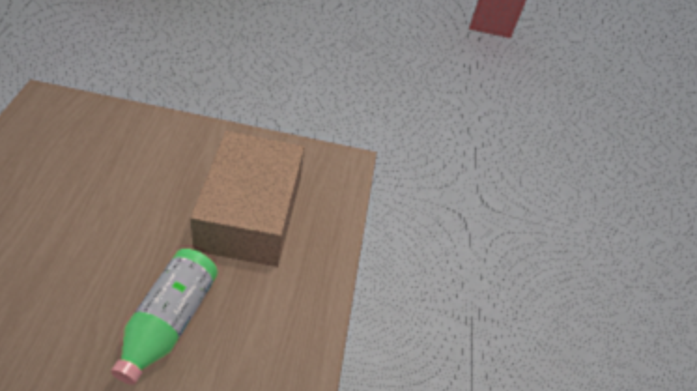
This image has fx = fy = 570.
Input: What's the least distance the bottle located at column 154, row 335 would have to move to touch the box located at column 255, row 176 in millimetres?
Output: 35mm.
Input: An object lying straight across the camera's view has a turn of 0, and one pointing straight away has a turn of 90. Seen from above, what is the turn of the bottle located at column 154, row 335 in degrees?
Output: 71°.
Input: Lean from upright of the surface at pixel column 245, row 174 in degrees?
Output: 90°.
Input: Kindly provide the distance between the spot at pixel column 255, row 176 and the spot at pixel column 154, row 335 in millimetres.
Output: 258mm.
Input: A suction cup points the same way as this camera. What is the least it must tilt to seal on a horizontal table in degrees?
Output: 43°.
